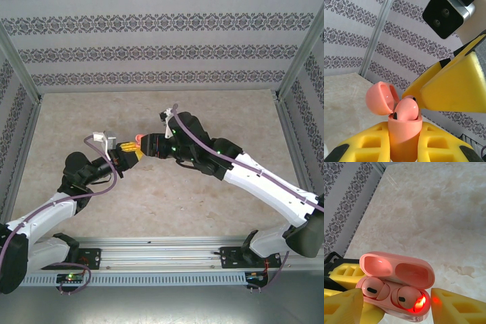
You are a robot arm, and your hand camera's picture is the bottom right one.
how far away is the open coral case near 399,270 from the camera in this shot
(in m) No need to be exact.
approx. 0.10 m
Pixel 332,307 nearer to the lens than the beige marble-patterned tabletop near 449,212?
yes
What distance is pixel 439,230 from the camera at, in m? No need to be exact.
approx. 0.42 m
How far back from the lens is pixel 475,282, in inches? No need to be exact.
approx. 13 in
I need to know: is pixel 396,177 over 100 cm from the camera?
no
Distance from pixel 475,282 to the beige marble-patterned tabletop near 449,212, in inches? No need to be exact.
approx. 9 in
